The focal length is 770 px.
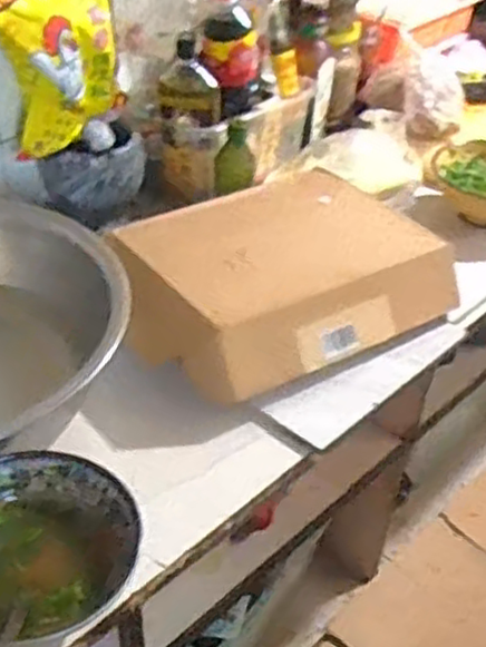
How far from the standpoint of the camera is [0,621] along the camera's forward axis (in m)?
0.595

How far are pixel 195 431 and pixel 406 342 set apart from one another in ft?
0.995

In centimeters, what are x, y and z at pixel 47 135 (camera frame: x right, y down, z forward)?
(-25.5, -24.1, 101.2)

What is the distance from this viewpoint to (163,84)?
3.621 ft

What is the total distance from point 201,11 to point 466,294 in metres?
0.505

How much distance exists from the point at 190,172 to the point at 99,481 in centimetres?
57.7

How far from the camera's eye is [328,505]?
4.017 ft

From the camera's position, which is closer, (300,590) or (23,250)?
(23,250)

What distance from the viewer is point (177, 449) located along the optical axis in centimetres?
81.7

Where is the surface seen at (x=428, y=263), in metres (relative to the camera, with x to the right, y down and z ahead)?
(0.223, -0.070, 0.965)

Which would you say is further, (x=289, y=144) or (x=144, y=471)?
(x=289, y=144)

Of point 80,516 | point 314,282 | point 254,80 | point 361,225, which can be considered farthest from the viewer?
point 254,80

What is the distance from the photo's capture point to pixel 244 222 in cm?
101.0

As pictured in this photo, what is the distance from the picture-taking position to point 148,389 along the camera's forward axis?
84.0 cm

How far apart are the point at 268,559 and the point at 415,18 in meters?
1.077

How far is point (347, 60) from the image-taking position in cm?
133.7

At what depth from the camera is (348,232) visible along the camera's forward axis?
101.6 cm

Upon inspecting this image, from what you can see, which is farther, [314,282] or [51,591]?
[314,282]

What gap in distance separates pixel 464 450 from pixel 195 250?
47.40 inches

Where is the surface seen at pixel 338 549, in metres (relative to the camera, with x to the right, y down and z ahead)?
(0.192, 0.457, 1.528)

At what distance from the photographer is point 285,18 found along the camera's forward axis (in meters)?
1.227

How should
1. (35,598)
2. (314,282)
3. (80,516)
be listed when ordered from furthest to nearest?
(314,282) > (80,516) > (35,598)

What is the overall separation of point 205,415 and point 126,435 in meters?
0.089
